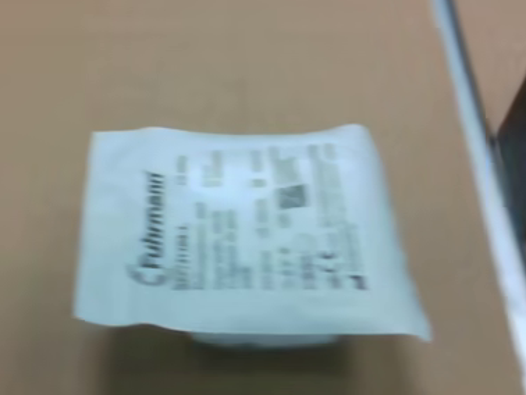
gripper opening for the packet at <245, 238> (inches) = 3.4
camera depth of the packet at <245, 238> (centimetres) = 23.2
